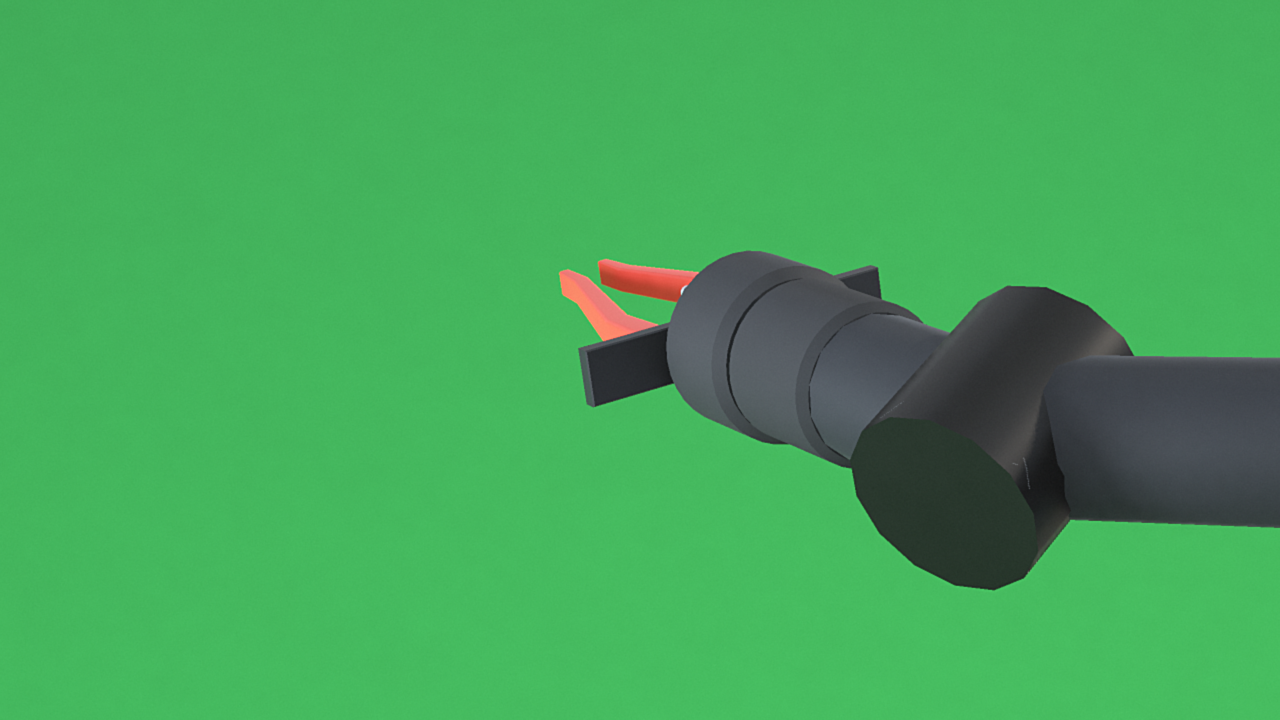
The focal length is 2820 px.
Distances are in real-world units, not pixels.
Input: How far would I have to move to get from the spot at (276, 231) to the spot at (298, 140) in a straight line?
Output: ~0.16 m
Input: How far back from the lens is the spot at (918, 404)?
Output: ~0.80 m
Input: How far from the camera would you say the spot at (298, 140) is?
Output: ~3.19 m
Input: Is the spot at (651, 279) nearer to the point the photo was taken from than the spot at (791, 250)? (Y/N)
Output: Y
Input: Checking: how far is the spot at (276, 231) from my camera right now?
Output: ~3.07 m
